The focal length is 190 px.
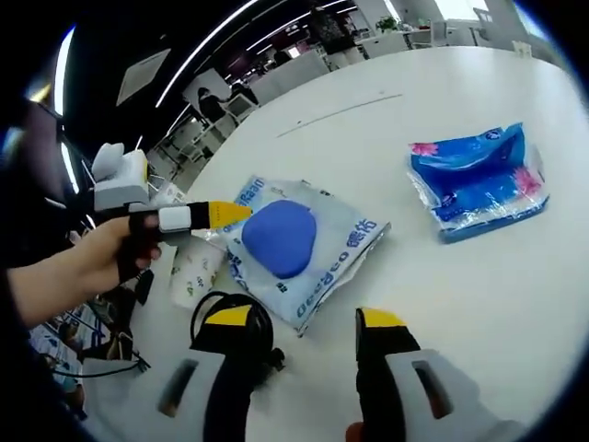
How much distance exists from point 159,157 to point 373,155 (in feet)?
20.214

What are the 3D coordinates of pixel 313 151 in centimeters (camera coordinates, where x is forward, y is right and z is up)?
(28.6, 1.6, 11.3)

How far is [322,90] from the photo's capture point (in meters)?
0.512

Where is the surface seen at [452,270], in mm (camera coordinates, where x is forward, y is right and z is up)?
(101, 101, -31)

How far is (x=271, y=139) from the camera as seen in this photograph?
43.3 cm

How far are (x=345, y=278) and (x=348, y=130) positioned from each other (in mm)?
239

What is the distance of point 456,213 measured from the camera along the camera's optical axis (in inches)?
4.38

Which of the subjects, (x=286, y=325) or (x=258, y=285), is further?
(x=258, y=285)

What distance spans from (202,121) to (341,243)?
5.667m

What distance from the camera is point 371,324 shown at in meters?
0.083

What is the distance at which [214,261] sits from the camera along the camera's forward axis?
0.211 metres

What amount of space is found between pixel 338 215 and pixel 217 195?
0.329 metres

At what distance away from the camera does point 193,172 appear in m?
4.424

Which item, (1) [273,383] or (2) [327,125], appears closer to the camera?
(1) [273,383]

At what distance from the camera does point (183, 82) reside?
11.289 feet

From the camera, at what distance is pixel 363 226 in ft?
0.480

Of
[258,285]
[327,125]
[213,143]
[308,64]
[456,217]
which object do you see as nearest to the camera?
[456,217]
